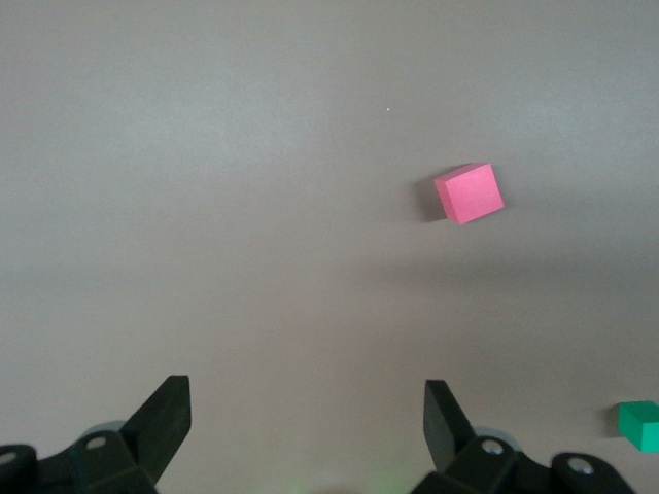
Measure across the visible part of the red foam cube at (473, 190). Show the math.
Actual size ≈ 6.8 cm
Opposite edges: (443, 202), (496, 182)
Size in pixels = sqrt((496 - 443)^2 + (202 - 182)^2) = 57 px
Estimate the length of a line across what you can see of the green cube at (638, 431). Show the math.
Actual size ≈ 6.8 cm
Opposite edges: (638, 401), (638, 449)
Size in pixels = 449 - 401 = 48 px
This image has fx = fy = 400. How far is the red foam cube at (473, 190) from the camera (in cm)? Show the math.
Distance from the camera = focal length * actual size / size in pixels = 400 * 6.8 / 57 = 47.7 cm
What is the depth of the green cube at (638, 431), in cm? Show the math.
Distance from the camera = focal length * actual size / size in pixels = 400 * 6.8 / 48 = 56.7 cm
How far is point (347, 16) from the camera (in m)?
0.51
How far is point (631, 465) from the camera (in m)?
0.64
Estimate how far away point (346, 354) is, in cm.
61.0
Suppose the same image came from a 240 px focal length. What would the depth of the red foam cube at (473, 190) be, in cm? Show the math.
Distance from the camera = focal length * actual size / size in pixels = 240 * 6.8 / 57 = 28.6 cm
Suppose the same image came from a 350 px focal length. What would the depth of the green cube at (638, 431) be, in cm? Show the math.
Distance from the camera = focal length * actual size / size in pixels = 350 * 6.8 / 48 = 49.6 cm
